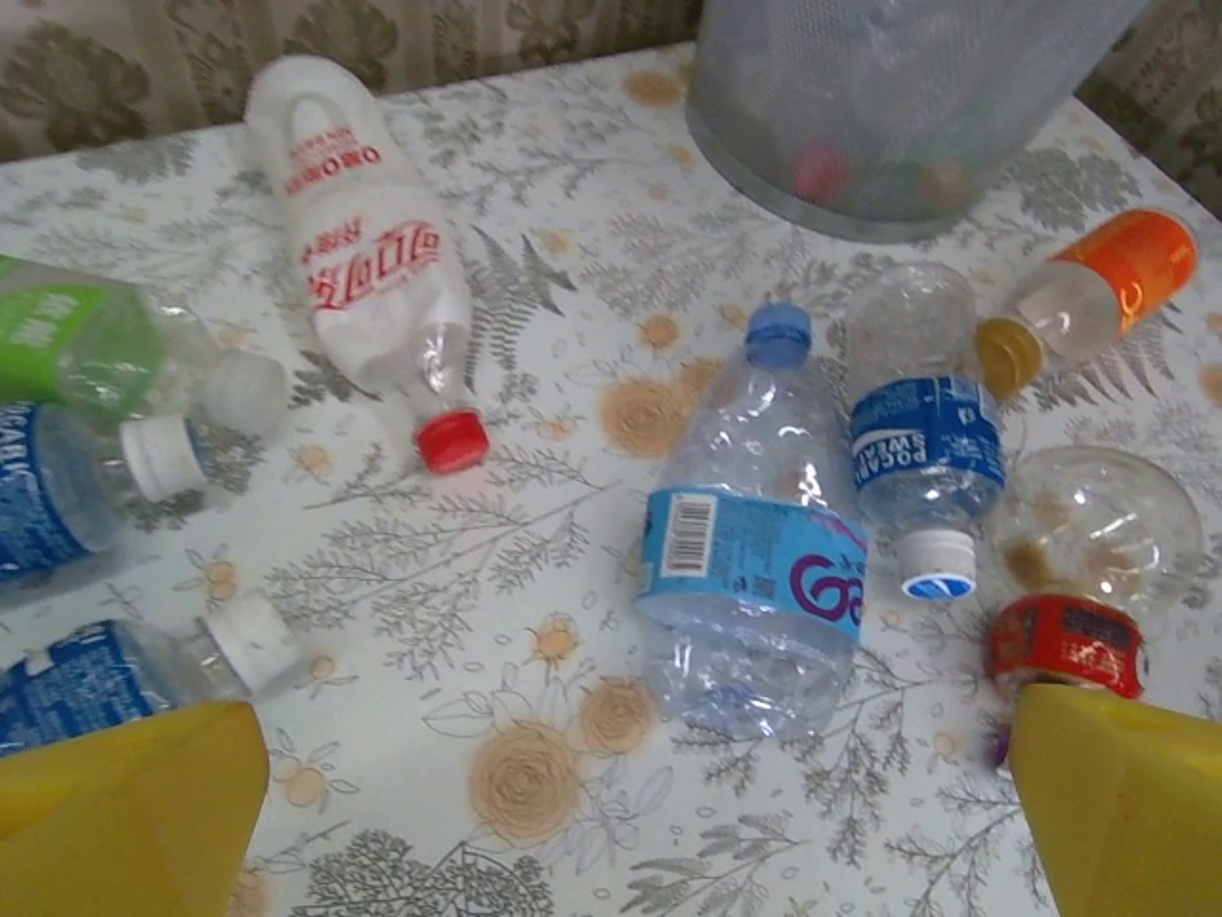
From the camera's angle, does the white bottle near (371, 237) head right if it's pushed away from the blue-labelled bottle near (753, 553)?

no

As the camera sees it, on which side, right or left, is the white bottle near (371, 237) free to be touched without a sideways swipe also catching the blue-labelled bottle near (753, 553)?

left

If the image is revealed gradually from the bottom up, which of the blue-labelled bottle near (753, 553) or the white bottle near (371, 237) appears first?

the blue-labelled bottle

